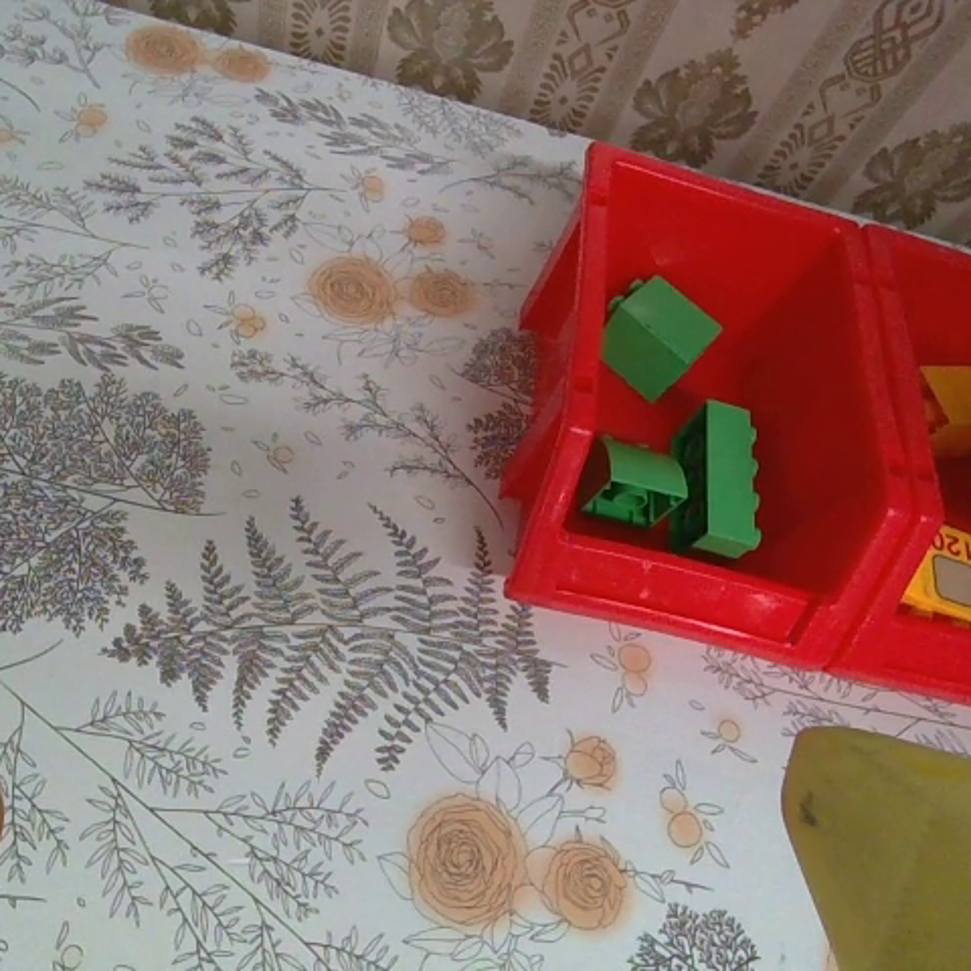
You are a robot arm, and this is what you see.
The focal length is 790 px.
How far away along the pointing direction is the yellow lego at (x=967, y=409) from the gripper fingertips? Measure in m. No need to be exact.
The yellow lego at (x=967, y=409): 0.26 m.
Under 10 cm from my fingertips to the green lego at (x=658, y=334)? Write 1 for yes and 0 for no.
0
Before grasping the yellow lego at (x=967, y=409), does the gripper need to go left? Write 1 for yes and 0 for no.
0
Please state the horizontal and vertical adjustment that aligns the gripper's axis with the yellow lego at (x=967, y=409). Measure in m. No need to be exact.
The gripper should go 0.26 m right and 0.05 m down.
